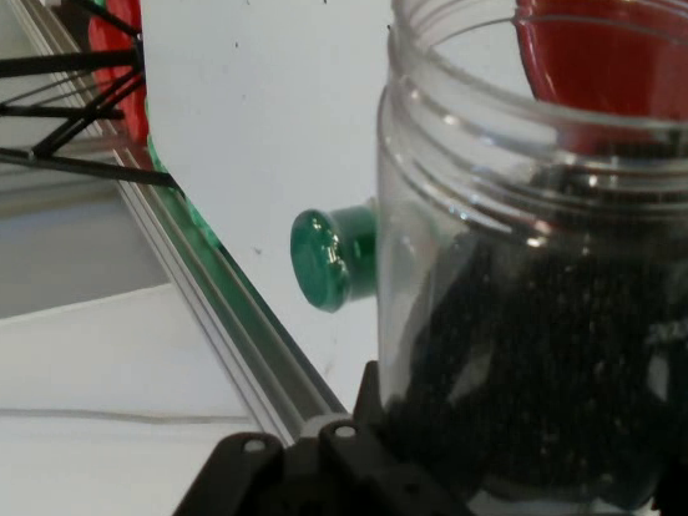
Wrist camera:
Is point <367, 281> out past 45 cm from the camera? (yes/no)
no
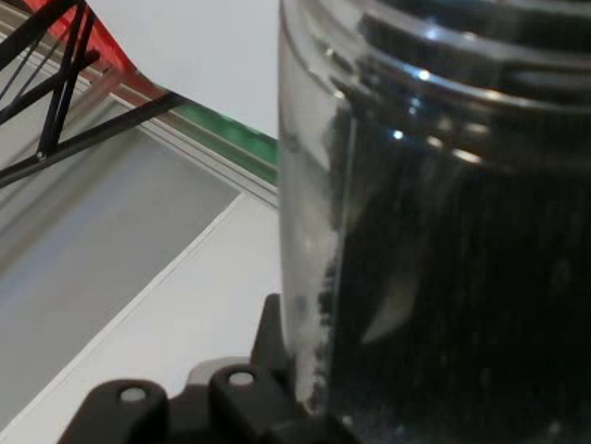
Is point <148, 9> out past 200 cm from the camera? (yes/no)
no
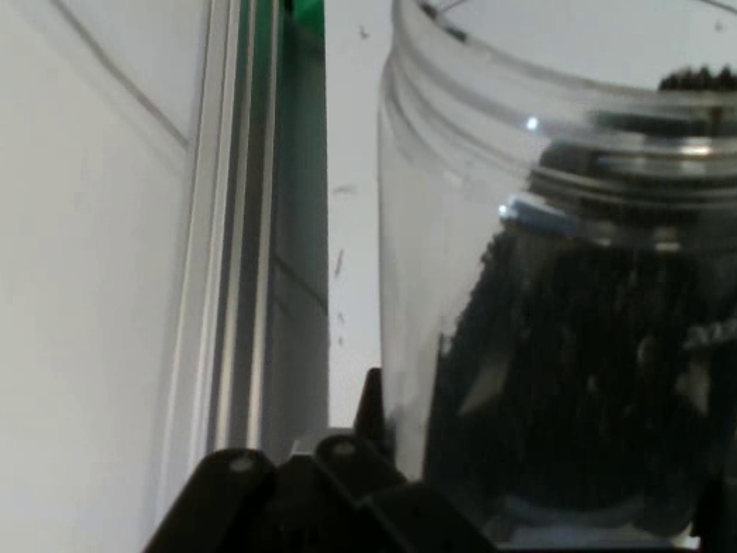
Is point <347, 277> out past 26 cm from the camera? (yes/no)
yes
